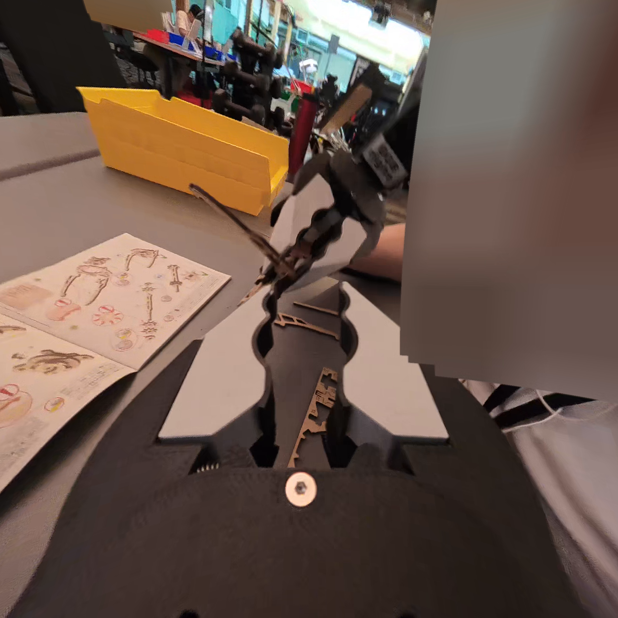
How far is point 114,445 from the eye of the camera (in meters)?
0.06

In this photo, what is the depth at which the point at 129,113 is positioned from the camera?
376 mm

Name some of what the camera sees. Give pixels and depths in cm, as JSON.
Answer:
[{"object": "grey table", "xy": [60, 207], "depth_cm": 32.2}, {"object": "open instruction booklet", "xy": [100, 321], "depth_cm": 22.2}, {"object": "yellow bin", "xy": [187, 147], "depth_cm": 40.0}]

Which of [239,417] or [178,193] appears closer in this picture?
[239,417]

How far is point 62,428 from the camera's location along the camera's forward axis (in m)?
0.16

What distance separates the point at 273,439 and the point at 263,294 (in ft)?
0.42

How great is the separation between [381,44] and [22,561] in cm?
711.2

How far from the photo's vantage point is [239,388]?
0.247 feet

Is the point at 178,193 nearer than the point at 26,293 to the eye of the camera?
No

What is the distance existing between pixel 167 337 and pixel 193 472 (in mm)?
199

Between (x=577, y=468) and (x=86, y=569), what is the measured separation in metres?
0.29

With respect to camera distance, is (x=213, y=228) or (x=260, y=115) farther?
(x=260, y=115)

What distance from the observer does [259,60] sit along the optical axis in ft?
2.94

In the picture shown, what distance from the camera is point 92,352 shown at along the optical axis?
20.1 centimetres

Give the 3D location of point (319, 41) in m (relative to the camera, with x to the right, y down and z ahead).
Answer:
(0.191, -5.043, 4.886)

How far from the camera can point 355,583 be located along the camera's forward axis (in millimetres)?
40

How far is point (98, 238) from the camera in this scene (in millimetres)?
299

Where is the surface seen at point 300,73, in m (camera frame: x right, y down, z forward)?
(-0.148, -4.242, 4.677)
